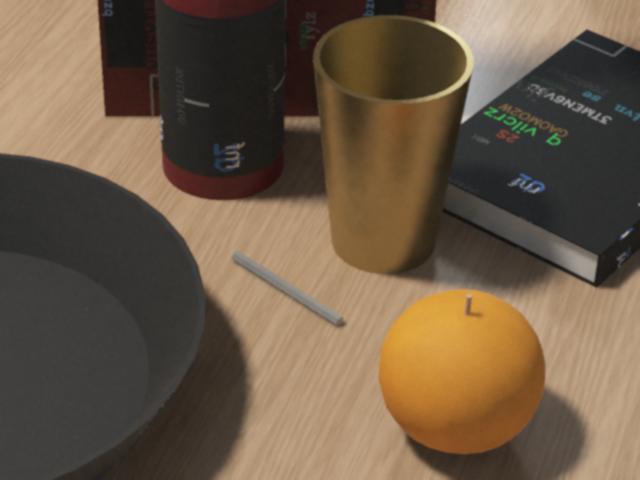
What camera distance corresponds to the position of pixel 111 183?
0.878 meters

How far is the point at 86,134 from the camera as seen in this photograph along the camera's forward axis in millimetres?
986

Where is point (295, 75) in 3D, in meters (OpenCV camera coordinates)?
(-0.013, -0.090, 0.985)

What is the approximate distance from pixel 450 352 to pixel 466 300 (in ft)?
0.078

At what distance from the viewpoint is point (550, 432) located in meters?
0.815

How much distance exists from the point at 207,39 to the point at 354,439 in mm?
213

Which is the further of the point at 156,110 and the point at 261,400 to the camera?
the point at 156,110

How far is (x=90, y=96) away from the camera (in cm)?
101.4

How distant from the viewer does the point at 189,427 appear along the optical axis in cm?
81.2

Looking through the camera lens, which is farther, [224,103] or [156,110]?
[156,110]

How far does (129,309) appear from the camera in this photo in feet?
2.841

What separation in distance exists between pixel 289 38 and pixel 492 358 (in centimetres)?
27.7

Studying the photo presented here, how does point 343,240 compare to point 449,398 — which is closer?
point 449,398

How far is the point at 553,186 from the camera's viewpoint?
0.924 m

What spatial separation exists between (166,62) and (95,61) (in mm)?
148

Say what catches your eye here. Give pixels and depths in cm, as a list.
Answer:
- cup (389, 138): 83.5 cm

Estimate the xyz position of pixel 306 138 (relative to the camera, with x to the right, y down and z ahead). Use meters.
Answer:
(-0.007, -0.056, 0.987)

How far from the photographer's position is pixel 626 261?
0.911 meters
